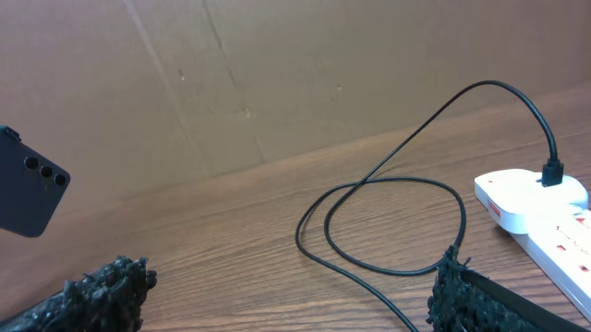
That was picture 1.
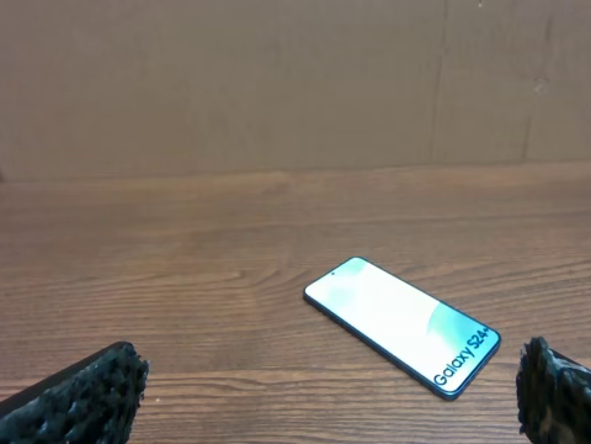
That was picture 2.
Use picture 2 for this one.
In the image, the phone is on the right.
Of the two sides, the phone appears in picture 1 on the left.
